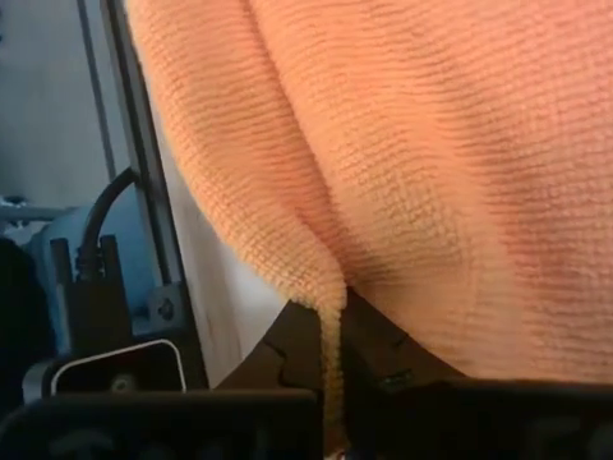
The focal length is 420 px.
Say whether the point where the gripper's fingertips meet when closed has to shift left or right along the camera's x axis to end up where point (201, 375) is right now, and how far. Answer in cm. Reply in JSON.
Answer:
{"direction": "left", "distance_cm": 3.9}

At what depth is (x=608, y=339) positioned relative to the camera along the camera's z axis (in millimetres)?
82

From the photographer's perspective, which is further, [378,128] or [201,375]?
[201,375]

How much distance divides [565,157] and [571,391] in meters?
0.06

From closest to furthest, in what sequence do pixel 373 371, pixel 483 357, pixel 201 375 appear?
pixel 373 371 < pixel 483 357 < pixel 201 375

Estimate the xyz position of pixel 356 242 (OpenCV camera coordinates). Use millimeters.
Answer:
(12, 3, 104)

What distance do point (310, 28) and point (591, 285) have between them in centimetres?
8.3

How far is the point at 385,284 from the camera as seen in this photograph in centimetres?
10.4

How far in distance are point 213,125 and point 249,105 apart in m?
0.01

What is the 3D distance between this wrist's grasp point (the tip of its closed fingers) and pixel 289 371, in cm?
4.7

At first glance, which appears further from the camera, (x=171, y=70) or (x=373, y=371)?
(x=171, y=70)

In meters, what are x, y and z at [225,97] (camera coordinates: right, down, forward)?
(-0.021, -0.034, 0.105)

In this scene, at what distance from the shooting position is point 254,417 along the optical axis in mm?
34

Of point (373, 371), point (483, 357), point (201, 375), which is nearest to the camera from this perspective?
point (373, 371)

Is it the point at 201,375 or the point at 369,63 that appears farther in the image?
the point at 201,375

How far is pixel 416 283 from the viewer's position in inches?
3.85

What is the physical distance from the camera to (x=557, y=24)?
8.4cm

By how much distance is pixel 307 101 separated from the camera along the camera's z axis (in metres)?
0.10

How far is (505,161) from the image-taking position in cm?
9.1

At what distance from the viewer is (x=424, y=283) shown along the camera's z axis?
97 millimetres

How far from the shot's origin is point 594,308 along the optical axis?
8.3 cm

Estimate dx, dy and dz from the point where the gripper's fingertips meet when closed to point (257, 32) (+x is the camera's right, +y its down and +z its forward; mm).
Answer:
(-15, -72, 1)

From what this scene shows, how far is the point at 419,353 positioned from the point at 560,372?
37mm

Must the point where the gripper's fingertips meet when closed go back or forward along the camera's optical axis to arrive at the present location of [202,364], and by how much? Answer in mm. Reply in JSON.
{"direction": "forward", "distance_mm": 35}

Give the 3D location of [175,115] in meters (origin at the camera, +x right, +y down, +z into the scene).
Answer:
(-0.033, -0.029, 0.102)
